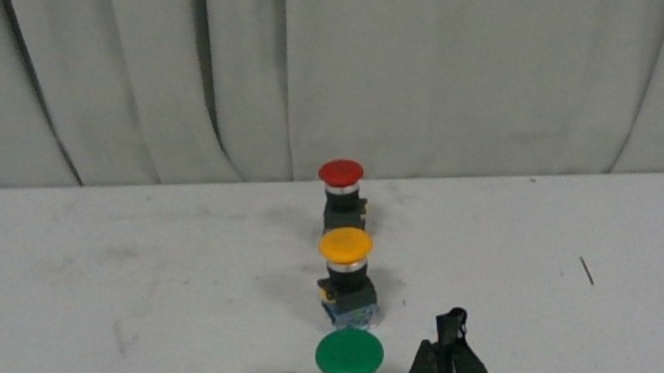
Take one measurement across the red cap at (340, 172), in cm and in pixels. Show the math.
Actual size ≈ 3.6 cm
Edges: (319, 172), (362, 172)
Size in pixels = 362 − 319 = 43 px
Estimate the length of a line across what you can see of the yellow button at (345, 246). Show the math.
Actual size ≈ 3.7 cm
Edges: (319, 246), (372, 246)
Size in pixels = 372 − 319 = 53 px
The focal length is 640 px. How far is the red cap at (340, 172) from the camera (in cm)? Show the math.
Distance = focal length × actual size / size in pixels = 640 × 3.6 / 43 = 53.6 cm
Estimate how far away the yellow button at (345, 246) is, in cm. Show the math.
Distance = focal length × actual size / size in pixels = 640 × 3.7 / 53 = 44.7 cm
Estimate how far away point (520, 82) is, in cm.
59.6
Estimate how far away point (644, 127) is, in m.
0.63
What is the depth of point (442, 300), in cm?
50.9
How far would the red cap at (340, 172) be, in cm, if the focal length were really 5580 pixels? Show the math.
Distance = focal length × actual size / size in pixels = 5580 × 3.6 / 43 = 467.2 cm
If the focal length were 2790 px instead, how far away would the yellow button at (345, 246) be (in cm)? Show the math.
Distance = focal length × actual size / size in pixels = 2790 × 3.7 / 53 = 194.8 cm
